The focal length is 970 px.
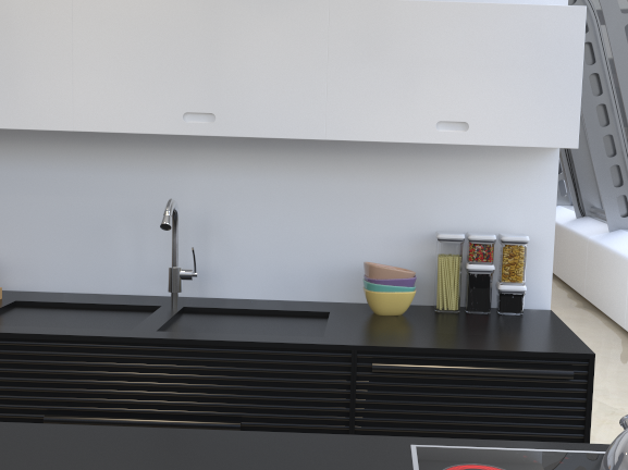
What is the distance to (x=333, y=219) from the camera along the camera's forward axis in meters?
3.94

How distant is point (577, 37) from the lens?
11.4ft

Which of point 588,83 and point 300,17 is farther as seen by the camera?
point 588,83

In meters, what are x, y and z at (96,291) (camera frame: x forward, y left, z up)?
(4.04, 0.90, -0.23)

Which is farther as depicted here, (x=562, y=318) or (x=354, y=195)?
(x=562, y=318)

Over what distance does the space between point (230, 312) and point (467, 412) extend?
42.0 inches

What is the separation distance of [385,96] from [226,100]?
585mm

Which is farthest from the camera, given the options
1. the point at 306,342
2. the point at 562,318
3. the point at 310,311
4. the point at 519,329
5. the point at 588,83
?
the point at 588,83

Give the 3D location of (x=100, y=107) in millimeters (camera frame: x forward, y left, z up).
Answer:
(3613, 784, 471)

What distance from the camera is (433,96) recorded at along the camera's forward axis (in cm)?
353

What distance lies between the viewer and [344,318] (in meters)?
3.63

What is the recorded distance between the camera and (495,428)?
317 centimetres

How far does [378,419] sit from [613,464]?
1.38 meters

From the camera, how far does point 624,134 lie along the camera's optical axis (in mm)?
8935

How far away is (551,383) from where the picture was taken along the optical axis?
315 cm

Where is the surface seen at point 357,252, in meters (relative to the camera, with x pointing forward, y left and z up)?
(3.95, -0.18, -0.07)

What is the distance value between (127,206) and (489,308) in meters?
1.52

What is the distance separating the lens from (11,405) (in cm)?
326

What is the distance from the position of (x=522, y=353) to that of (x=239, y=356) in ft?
3.06

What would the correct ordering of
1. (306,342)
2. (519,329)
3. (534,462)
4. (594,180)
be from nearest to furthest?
1. (534,462)
2. (306,342)
3. (519,329)
4. (594,180)

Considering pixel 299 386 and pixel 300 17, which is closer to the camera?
pixel 299 386

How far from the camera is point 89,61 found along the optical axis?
11.8ft

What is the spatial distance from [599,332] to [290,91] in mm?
5065
